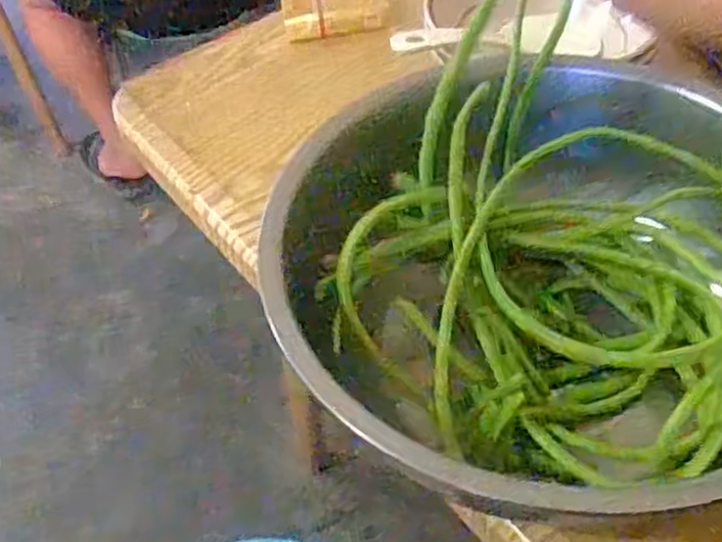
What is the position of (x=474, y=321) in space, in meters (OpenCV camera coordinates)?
(0.060, 0.027, 0.415)

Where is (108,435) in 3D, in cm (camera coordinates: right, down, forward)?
(-42.6, 27.7, 130.4)

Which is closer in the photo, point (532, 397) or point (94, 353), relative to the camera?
point (532, 397)

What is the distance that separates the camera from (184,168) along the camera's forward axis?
590 millimetres

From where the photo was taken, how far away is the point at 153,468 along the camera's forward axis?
4.185 ft

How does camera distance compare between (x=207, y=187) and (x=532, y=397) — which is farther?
(x=207, y=187)

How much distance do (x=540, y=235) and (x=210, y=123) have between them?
0.303 metres

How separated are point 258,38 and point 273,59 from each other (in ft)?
0.123

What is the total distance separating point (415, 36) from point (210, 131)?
0.194 m

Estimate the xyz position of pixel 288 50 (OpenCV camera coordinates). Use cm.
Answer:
(-6.3, -19.2, 67.4)

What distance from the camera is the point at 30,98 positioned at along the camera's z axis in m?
1.633

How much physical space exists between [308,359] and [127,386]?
1.083 metres

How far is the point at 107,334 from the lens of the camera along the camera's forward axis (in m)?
1.404

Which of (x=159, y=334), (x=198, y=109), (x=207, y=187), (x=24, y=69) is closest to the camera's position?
(x=207, y=187)

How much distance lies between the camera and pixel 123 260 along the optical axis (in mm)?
1478

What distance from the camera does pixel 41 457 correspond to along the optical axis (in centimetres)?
130.1

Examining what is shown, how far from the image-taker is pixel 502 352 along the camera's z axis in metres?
0.412

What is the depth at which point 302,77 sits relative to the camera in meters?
0.654

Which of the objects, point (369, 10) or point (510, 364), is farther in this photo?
point (369, 10)

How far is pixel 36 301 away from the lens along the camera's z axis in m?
1.564

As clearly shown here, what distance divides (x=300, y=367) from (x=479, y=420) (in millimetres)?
112

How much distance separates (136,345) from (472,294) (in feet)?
3.547

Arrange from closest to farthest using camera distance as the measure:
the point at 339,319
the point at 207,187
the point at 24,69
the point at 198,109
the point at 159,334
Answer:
the point at 339,319, the point at 207,187, the point at 198,109, the point at 159,334, the point at 24,69
